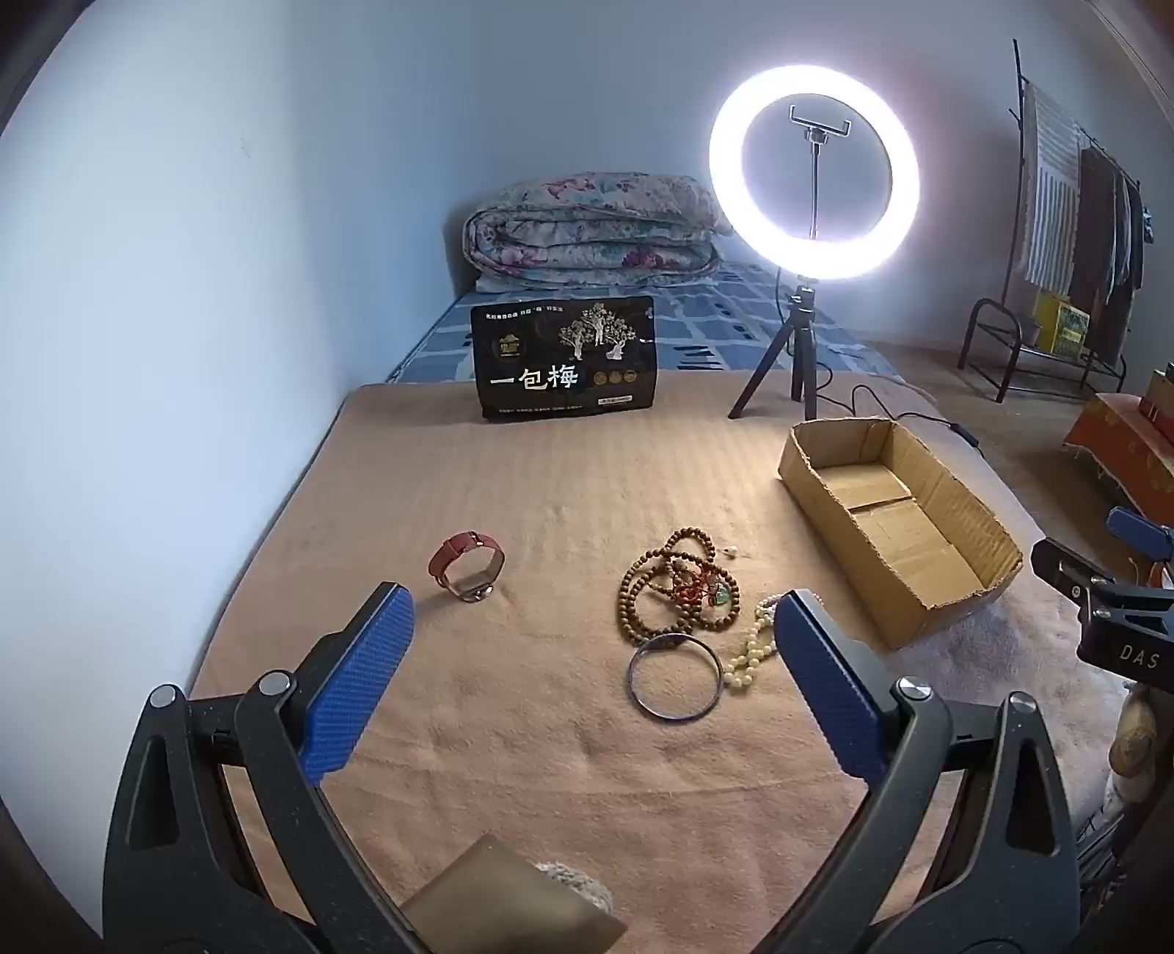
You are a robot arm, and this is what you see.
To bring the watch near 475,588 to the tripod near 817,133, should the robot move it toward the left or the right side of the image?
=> right
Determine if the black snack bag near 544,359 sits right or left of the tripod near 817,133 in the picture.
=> left
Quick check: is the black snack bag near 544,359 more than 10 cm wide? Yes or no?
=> yes
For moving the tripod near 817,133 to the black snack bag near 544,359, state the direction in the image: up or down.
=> down
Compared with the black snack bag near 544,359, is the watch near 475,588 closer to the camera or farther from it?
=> closer
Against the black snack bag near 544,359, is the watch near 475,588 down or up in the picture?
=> down
